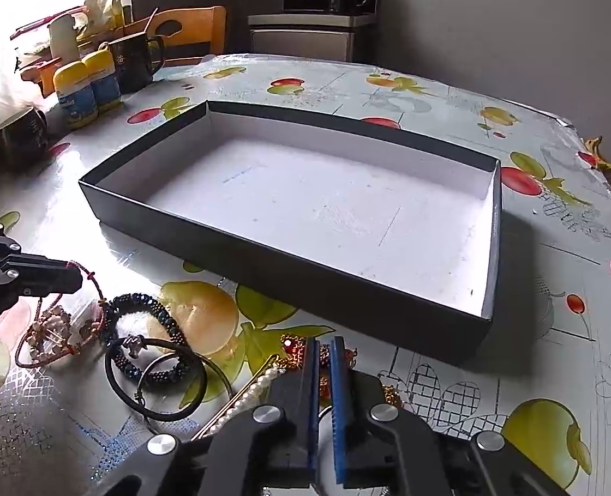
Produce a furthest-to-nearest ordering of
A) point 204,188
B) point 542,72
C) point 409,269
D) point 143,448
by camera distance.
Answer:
point 542,72
point 204,188
point 409,269
point 143,448

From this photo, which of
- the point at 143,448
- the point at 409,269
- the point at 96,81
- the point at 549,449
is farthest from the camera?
the point at 96,81

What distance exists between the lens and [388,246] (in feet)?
0.698

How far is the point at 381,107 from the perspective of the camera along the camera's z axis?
40.9 cm

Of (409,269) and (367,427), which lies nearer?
(367,427)

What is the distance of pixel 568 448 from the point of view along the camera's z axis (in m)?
0.108

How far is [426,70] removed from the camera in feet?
3.936

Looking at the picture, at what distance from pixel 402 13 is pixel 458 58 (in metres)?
0.293

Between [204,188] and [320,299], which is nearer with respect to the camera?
[320,299]

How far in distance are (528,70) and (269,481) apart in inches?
59.21

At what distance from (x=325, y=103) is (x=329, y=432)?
395mm

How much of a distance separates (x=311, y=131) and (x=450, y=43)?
1.210 meters

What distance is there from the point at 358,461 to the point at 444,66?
146.6 centimetres

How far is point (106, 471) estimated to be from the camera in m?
0.111

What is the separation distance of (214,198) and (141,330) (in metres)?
0.122

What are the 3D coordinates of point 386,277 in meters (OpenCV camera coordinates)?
(0.048, 0.017, 0.194)

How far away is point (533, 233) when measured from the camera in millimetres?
227

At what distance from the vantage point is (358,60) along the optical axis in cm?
108.8

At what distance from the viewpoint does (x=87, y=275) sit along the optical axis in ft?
0.662

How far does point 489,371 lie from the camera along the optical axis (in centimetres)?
14.8

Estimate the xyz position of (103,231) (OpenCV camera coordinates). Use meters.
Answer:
(-0.164, -0.016, 0.238)

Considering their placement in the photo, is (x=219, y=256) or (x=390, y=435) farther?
(x=219, y=256)

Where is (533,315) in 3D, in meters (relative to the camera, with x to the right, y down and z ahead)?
(0.142, 0.040, 0.171)
